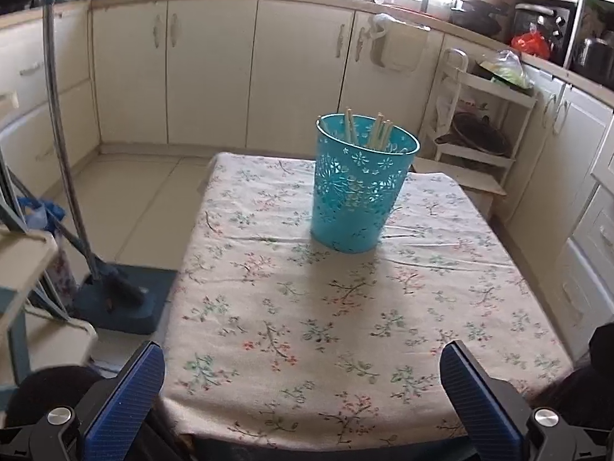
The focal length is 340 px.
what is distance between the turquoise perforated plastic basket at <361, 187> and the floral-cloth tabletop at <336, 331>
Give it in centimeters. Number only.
17.0

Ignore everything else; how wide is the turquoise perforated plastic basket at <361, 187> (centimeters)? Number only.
11.4

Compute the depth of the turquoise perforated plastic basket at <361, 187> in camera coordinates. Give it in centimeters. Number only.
39.9

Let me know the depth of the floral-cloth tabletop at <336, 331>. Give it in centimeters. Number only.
36.5

